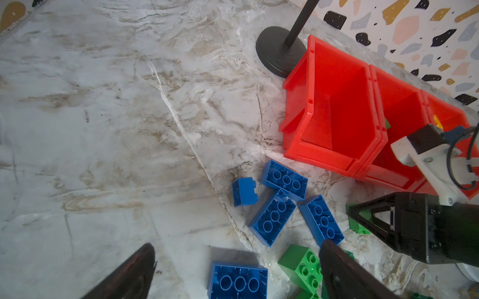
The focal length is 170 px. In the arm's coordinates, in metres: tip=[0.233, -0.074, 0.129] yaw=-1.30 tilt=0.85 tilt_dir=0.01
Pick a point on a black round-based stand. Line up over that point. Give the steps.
Black round-based stand: pixel (280, 49)
Spot straight below the gripper: (205, 237)
Error right in the image ≈ 0.123 m
Error up in the image ≈ 0.312 m
Image right, in the arm's axes = (cos(yaw), sin(yaw)) = (cos(-1.30), sin(-1.30)) = (0.267, -0.964)
Image up, in the arm's axes = (-sin(yaw), cos(yaw)) = (0.964, 0.267)
Move = error right × image right + error up × image up = 0.123 × (0.267, -0.964) + 0.312 × (0.964, 0.267) = (0.334, -0.035) m
New position = tip + move = (0.233, -0.074) + (0.334, -0.035) = (0.567, -0.109) m
Length of the move = √(0.334² + (-0.035)²) = 0.336 m
Lined up before the move (within 0.02 m)? 0.336 ≥ 0.02, so no
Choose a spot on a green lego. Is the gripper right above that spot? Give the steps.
Green lego: pixel (298, 263)
Spot straight below the gripper: (205, 237)
Error right in the image ≈ 0.103 m
Error up in the image ≈ -0.025 m
Image right, in the arm's axes = (cos(yaw), sin(yaw)) = (cos(-1.30), sin(-1.30)) = (0.267, -0.964)
Image up, in the arm's axes = (-sin(yaw), cos(yaw)) = (0.964, 0.267)
Move = error right × image right + error up × image up = 0.103 × (0.267, -0.964) + (-0.025) × (0.964, 0.267) = (0.003, -0.106) m
New position = tip + move = (0.233, -0.074) + (0.003, -0.106) = (0.236, -0.180) m
Length of the move = √(0.003² + (-0.106)²) = 0.106 m
Lined up (within 0.02 m)? 0.106 ≥ 0.02, so no
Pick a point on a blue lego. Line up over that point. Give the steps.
Blue lego: pixel (268, 222)
Spot straight below the gripper: (205, 237)
Error right in the image ≈ 0.076 m
Error up in the image ≈ 0.016 m
Image right, in the arm's axes = (cos(yaw), sin(yaw)) = (cos(-1.30), sin(-1.30)) = (0.267, -0.964)
Image up, in the arm's axes = (-sin(yaw), cos(yaw)) = (0.964, 0.267)
Move = error right × image right + error up × image up = 0.076 × (0.267, -0.964) + 0.016 × (0.964, 0.267) = (0.036, -0.069) m
New position = tip + move = (0.233, -0.074) + (0.036, -0.069) = (0.269, -0.143) m
Length of the move = √(0.036² + (-0.069)²) = 0.078 m
Lined up before the move (within 0.02 m)? 0.078 ≥ 0.02, so no
